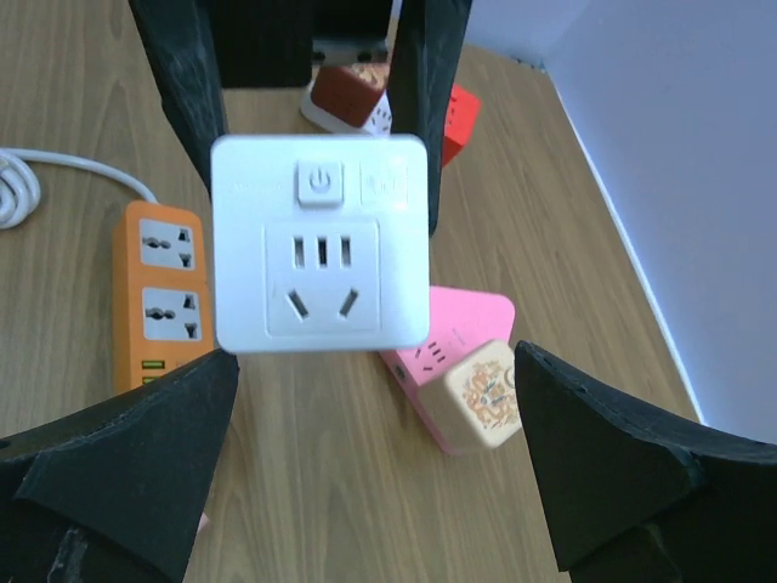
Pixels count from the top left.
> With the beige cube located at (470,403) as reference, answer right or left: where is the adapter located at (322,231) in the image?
left
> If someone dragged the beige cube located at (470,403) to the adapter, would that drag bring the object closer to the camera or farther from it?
closer
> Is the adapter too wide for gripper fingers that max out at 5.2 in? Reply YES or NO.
NO
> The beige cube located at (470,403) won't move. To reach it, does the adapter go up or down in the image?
down
